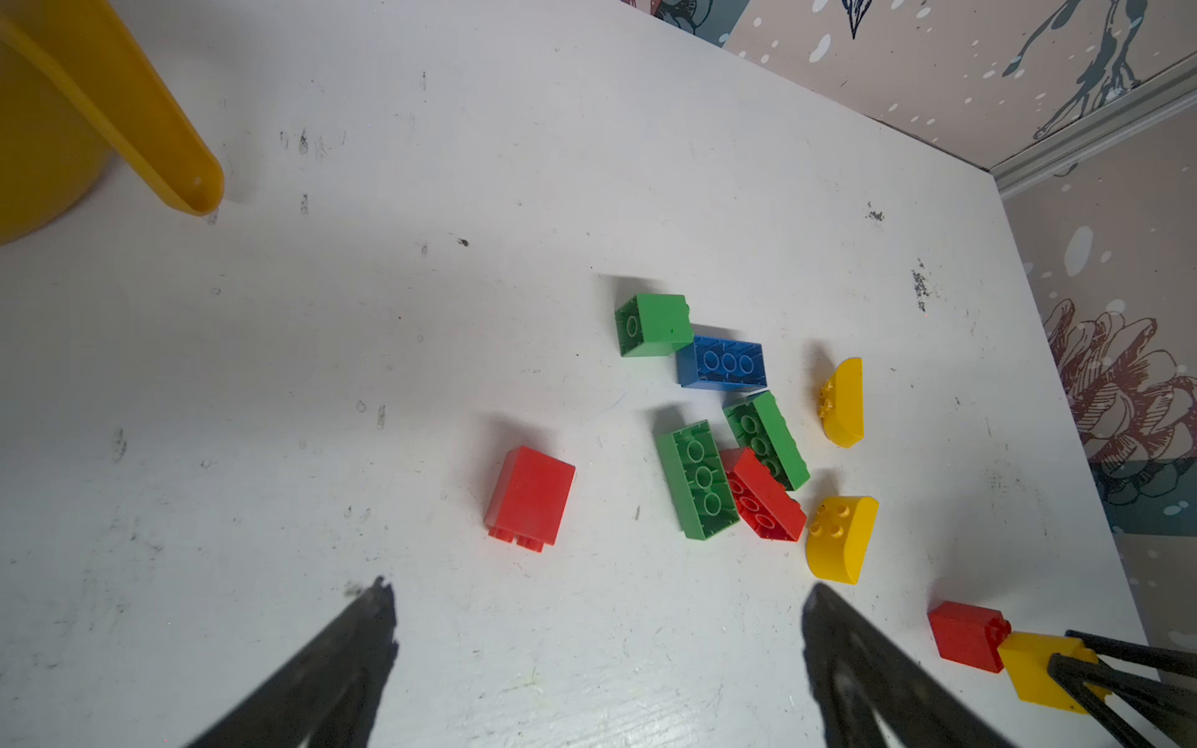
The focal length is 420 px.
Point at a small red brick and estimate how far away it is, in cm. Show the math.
Position in the image: (964, 634)
Opposite edges: (961, 663), (973, 606)
Span in the image = sqrt((973 - 961)^2 + (663 - 606)^2) = 58 px
Physical span: about 4.3 cm
Depth = focal length * physical span / span in the image = 420 * 4.3 / 58 = 31.1 cm
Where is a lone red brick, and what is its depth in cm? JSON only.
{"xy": [530, 495], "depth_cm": 20.9}
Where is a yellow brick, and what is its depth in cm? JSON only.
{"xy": [1040, 668], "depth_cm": 28.6}
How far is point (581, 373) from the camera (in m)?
0.273
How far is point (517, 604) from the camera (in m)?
0.223
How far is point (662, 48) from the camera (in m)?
0.393
